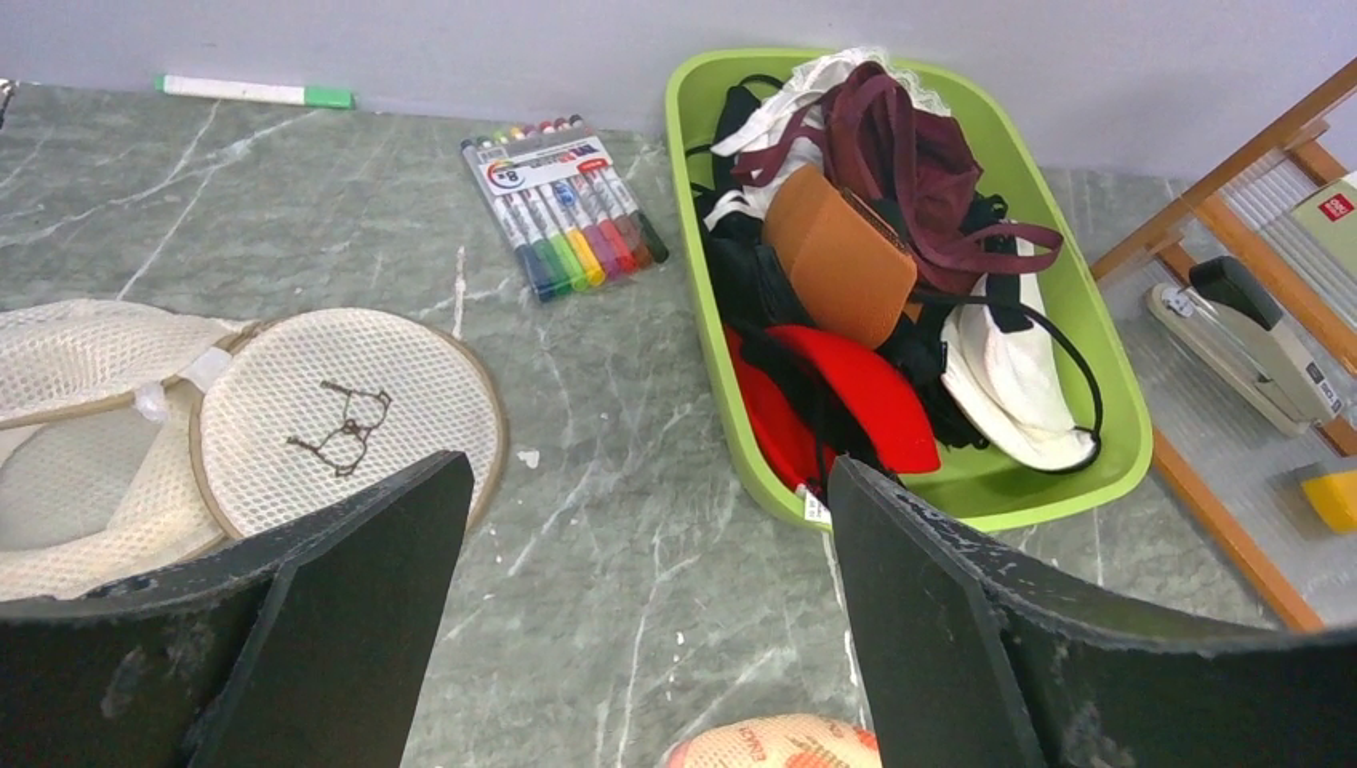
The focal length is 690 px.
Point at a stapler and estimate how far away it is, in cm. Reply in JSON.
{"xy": [1223, 312], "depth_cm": 52.2}
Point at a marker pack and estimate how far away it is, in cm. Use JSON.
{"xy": [572, 220], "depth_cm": 48.2}
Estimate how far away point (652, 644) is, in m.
0.38
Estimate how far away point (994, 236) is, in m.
0.42
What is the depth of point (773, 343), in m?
0.42
